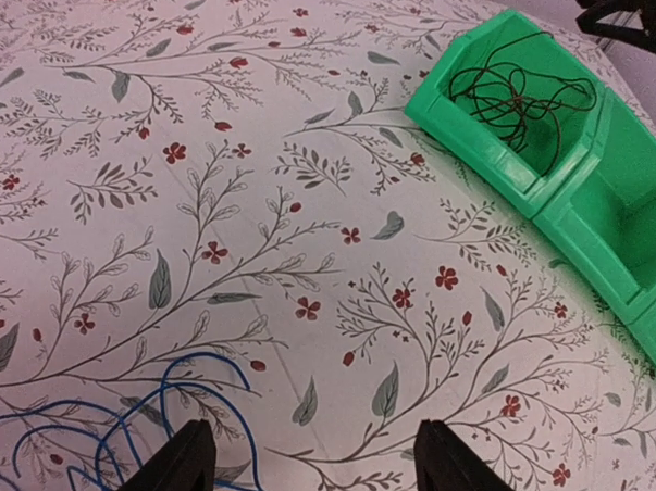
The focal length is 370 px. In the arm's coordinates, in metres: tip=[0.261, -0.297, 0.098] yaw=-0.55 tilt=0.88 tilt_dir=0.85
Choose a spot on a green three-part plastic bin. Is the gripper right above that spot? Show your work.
Green three-part plastic bin: pixel (596, 203)
Spot straight below the gripper: (279, 423)
Error right in the picture: about 0.298 m
Error up in the picture: about 0.171 m
Picture right, in the arm's axes = (cos(yaw), sin(yaw)) = (cos(-0.55), sin(-0.55)) = (0.853, -0.523)
Picture up, in the arm's axes = (-sin(yaw), cos(yaw)) = (0.523, 0.853)
Move = error right * picture right + error up * picture up = 0.298 * (0.853, -0.523) + 0.171 * (0.523, 0.853) = (0.344, -0.010) m
New position = tip + move = (0.261, -0.297) + (0.344, -0.010) = (0.605, -0.307) m
Distance to move = sqrt(0.344^2 + (-0.010)^2) = 0.344 m
Lined up (within 0.02 m)? 0.344 >= 0.02, so no
